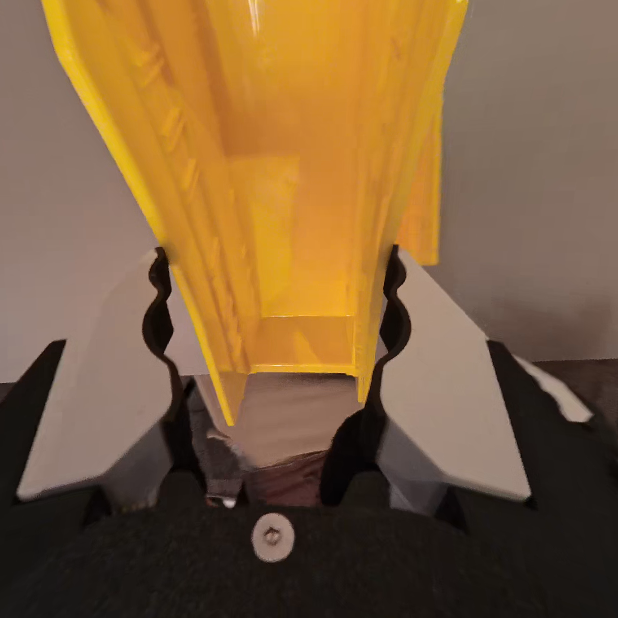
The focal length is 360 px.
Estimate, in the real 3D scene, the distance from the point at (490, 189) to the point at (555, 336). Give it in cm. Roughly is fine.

Somewhere around 24cm.

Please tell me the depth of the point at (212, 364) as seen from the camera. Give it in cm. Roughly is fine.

Estimated at 21cm.

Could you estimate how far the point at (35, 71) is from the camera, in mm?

418mm.

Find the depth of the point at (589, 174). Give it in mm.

485mm or so.

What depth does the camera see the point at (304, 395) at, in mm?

About 639mm from the camera.

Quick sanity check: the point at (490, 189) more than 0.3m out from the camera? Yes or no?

Yes

